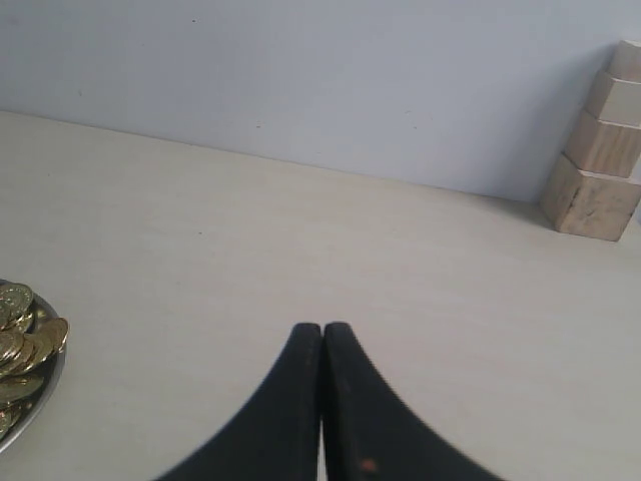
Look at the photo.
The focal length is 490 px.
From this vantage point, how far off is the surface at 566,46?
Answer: The surface at 566,46 sits about 0.568 m away.
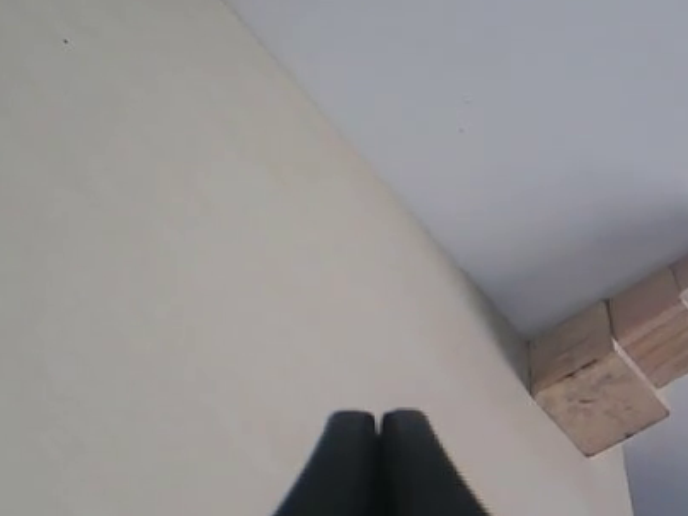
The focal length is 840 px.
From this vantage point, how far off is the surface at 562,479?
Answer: The surface at 562,479 sits about 0.621 m away.
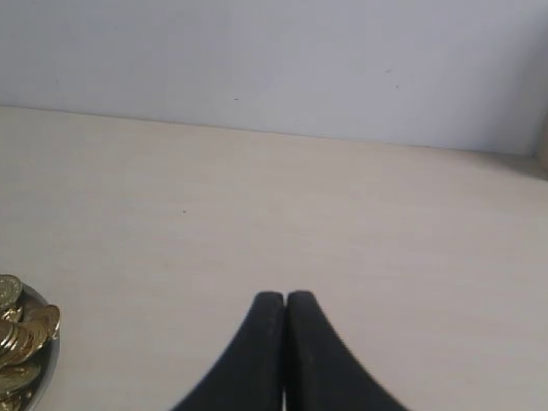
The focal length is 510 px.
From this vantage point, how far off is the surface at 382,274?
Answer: The surface at 382,274 sits about 0.435 m away.
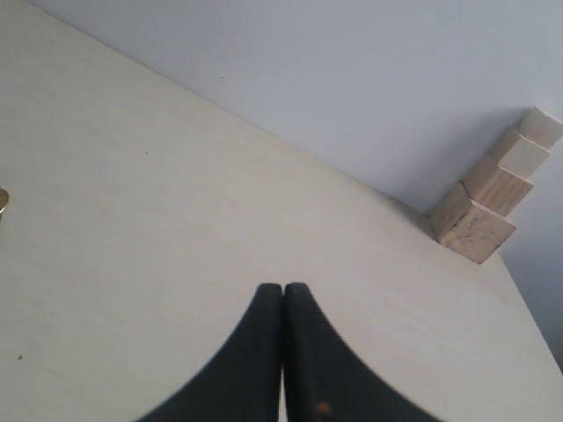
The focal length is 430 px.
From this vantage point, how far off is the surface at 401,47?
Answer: The surface at 401,47 sits about 0.578 m away.
